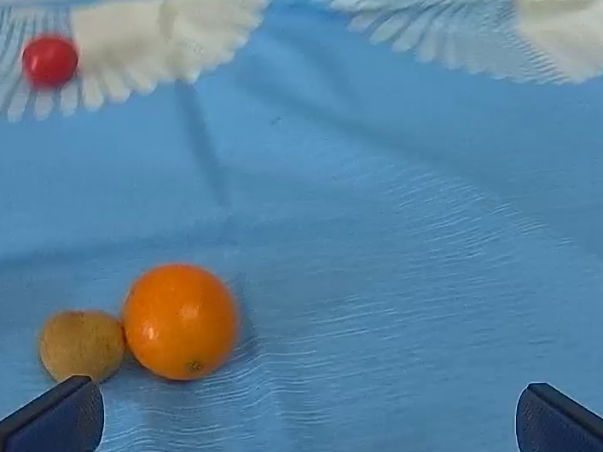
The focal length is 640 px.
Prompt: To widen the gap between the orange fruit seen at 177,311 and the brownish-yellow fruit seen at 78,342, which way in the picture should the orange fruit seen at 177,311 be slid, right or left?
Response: right

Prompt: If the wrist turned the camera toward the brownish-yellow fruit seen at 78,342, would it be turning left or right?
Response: left

